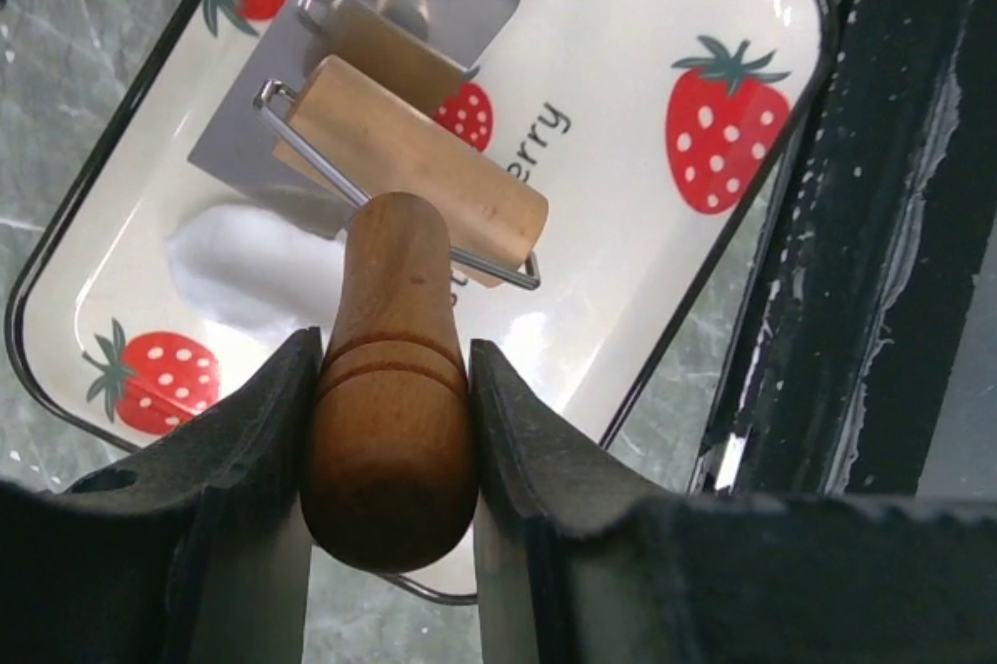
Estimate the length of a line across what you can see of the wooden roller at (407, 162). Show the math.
Actual size ≈ 9.3 cm
Edge pixels: (302, 90), (532, 247)
Apparent size = √((532 - 302)² + (247 - 90)²) = 278 px
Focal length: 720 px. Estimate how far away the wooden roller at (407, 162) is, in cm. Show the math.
Distance = focal length · actual size / apparent size = 720 · 9.3 / 278 = 24.1 cm
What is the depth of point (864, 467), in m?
0.384
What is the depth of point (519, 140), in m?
0.340
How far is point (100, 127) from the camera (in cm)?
31.1
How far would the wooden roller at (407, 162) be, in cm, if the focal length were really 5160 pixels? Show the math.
Distance = focal length · actual size / apparent size = 5160 · 9.3 / 278 = 172.6 cm
